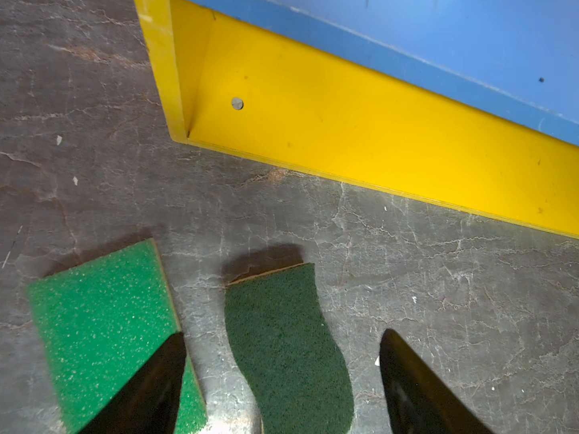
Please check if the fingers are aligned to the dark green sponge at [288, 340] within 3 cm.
no
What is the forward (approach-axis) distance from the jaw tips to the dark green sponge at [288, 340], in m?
approximately 0.06 m
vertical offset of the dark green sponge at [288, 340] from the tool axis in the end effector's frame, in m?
down: 0.08 m
